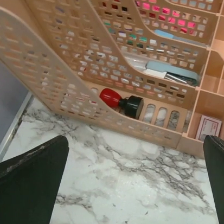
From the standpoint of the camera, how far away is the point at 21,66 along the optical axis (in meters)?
0.319

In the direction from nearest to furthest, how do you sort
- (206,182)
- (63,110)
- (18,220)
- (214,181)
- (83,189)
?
(18,220) < (214,181) < (206,182) < (83,189) < (63,110)

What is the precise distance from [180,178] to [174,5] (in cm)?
31.8

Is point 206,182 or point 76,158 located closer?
point 206,182

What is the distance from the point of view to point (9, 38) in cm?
25.8

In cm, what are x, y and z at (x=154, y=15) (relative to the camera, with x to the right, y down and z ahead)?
(9.3, -21.0, 50.4)

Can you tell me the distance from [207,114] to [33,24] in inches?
12.33

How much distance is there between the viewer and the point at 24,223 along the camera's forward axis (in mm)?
101

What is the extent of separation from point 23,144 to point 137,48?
0.930 ft

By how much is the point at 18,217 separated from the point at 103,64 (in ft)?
1.050

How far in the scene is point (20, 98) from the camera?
529mm

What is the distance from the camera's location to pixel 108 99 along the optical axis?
0.429 meters

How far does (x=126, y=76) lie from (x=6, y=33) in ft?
0.664

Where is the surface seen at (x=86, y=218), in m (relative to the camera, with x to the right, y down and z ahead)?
(-0.039, 0.173, 0.393)

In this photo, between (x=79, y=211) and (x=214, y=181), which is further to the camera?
(x=79, y=211)

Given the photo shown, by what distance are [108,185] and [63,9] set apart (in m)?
0.280

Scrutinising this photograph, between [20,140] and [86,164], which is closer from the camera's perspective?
[86,164]

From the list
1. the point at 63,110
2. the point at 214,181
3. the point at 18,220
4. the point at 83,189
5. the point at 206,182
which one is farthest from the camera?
the point at 63,110

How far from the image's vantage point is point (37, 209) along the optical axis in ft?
0.371

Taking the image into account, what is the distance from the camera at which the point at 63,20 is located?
330 millimetres

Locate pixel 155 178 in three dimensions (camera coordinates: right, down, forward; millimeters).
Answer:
(75, 114, 399)

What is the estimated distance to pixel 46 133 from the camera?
0.462 metres

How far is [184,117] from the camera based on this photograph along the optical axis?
426 millimetres
